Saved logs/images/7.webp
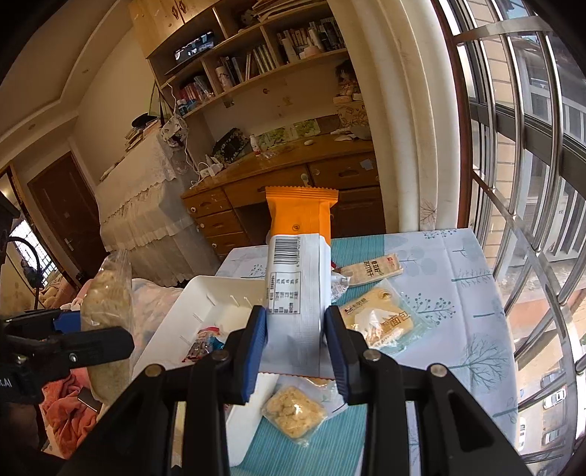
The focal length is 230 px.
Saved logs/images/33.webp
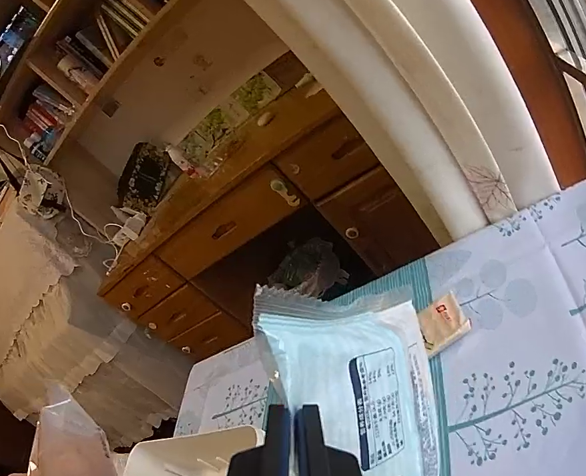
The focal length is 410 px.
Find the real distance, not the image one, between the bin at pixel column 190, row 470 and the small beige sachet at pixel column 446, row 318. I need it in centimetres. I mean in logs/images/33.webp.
38.1

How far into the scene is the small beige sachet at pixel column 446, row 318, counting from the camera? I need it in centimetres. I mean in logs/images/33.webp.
36.8

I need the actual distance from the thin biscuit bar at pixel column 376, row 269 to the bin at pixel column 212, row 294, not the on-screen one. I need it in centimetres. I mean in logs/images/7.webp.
35.1

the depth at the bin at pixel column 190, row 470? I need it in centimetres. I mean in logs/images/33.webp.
46.4

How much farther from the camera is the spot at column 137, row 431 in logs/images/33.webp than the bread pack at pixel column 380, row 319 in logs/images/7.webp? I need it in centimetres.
146.4

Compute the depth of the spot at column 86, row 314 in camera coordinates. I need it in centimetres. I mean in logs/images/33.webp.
138.8

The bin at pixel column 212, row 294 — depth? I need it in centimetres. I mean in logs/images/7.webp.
47.3

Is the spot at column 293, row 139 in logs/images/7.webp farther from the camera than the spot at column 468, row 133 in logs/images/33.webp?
yes

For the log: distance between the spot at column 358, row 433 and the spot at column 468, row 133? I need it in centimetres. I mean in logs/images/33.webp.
31.0

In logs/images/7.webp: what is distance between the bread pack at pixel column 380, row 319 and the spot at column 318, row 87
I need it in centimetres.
135.1

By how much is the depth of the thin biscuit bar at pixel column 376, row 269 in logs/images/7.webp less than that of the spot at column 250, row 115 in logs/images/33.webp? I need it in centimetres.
106.1

